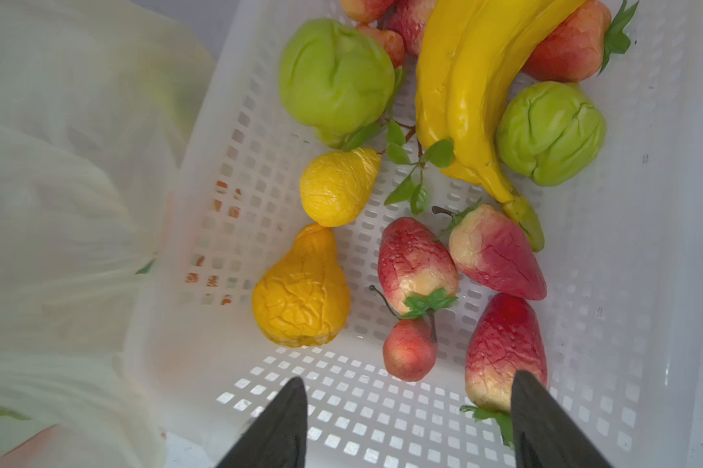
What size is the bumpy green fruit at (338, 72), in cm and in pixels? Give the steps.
Real size ≈ 6.7 cm
Endpoints: (298, 121), (368, 37)
Apparent size = √((368 − 298)² + (121 − 37)²) = 109 px
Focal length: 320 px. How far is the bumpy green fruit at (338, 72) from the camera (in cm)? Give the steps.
Depth = focal length × real size ÷ apparent size = 320 × 6.7 ÷ 109 = 19.7 cm
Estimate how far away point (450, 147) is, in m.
0.210
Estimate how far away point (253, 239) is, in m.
0.227
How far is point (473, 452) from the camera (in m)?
0.177
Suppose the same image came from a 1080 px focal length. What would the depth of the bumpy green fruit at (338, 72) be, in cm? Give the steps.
Depth = focal length × real size ÷ apparent size = 1080 × 6.7 ÷ 109 = 66.4 cm
